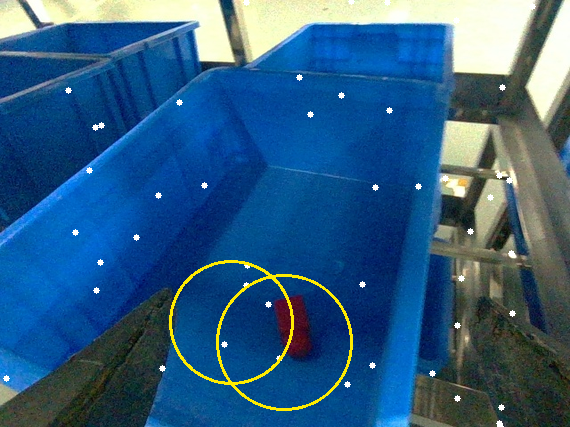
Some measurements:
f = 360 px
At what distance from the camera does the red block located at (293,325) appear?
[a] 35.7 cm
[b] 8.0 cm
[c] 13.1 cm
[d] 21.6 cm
[a]

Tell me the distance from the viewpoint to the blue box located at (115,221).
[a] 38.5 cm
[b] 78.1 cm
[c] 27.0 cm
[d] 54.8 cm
[a]

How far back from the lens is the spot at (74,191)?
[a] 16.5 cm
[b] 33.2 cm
[b]

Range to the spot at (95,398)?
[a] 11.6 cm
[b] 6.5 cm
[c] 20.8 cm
[b]

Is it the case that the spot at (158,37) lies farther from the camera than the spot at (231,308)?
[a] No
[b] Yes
[b]

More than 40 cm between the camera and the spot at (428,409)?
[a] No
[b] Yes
[a]

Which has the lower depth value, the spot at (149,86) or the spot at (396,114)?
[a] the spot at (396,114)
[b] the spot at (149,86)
[a]

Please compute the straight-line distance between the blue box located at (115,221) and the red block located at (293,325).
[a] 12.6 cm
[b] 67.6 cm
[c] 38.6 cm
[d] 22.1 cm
[d]

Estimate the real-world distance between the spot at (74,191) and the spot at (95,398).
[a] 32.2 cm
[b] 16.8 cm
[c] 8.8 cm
[a]

